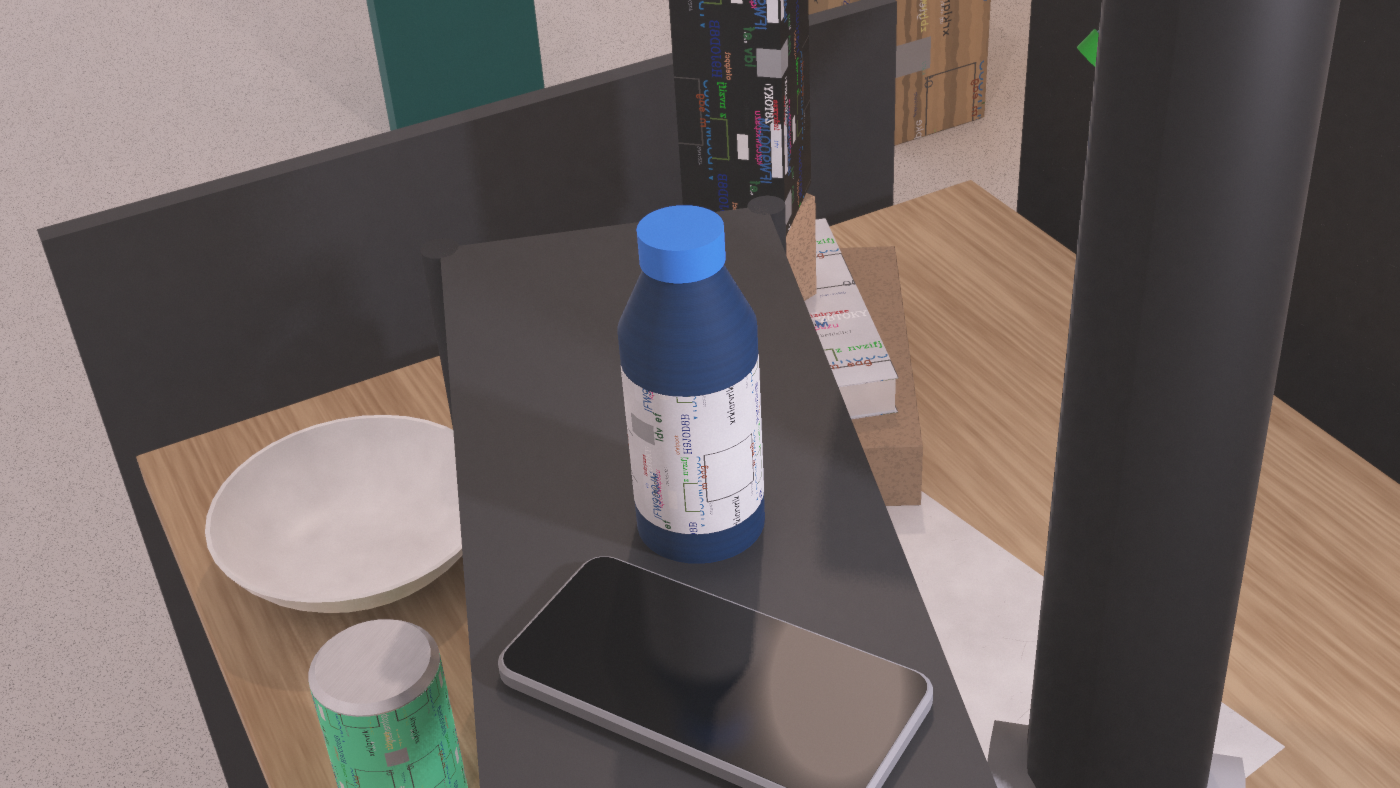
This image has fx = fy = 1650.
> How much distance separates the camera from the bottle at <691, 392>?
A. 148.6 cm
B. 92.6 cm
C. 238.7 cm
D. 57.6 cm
D.
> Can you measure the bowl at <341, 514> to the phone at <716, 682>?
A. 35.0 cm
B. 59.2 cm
B.
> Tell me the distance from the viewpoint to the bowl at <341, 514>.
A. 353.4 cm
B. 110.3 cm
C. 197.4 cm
B.
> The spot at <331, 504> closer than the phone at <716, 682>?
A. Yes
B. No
B.
